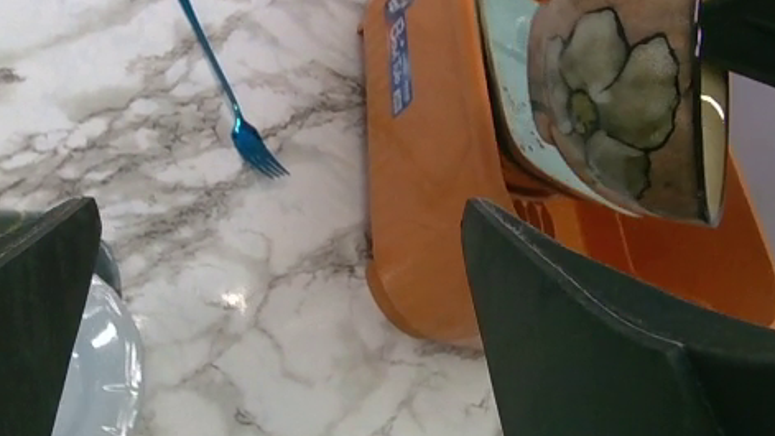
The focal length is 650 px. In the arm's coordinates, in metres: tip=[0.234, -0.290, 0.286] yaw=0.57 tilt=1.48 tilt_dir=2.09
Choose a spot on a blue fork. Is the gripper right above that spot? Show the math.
Blue fork: at (249, 143)
Where the gripper would land: (51, 415)
Offset right in the image ≈ 0.103 m
Offset up in the image ≈ 0.203 m
Image right, in the arm's axes = (cos(yaw), sin(yaw)) = (cos(0.57), sin(0.57)) = (0.842, 0.540)
Image up, in the arm's axes = (-sin(yaw), cos(yaw)) = (-0.540, 0.842)
Move = offset right × image right + offset up × image up = 0.103 × (0.842, 0.540) + 0.203 × (-0.540, 0.842) = (-0.023, 0.227) m
New position = tip + move = (0.234, -0.290) + (-0.023, 0.227) = (0.211, -0.063) m
Distance to move = √((-0.023)² + 0.227²) = 0.228 m
Lined up (within 0.02 m)? 0.228 ≥ 0.02, so no
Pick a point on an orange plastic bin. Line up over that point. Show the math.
Orange plastic bin: at (436, 160)
Where the gripper would land: (51, 415)
Offset right in the image ≈ 0.190 m
Offset up in the image ≈ 0.155 m
Image right, in the arm's axes = (cos(yaw), sin(yaw)) = (cos(0.57), sin(0.57)) = (0.842, 0.540)
Image up, in the arm's axes = (-sin(yaw), cos(yaw)) = (-0.540, 0.842)
Move = offset right × image right + offset up × image up = 0.190 × (0.842, 0.540) + 0.155 × (-0.540, 0.842) = (0.076, 0.233) m
New position = tip + move = (0.234, -0.290) + (0.076, 0.233) = (0.310, -0.057) m
Distance to move = √(0.076² + 0.233²) = 0.245 m
Lined up before moving (within 0.02 m)? 0.245 ≥ 0.02, so no
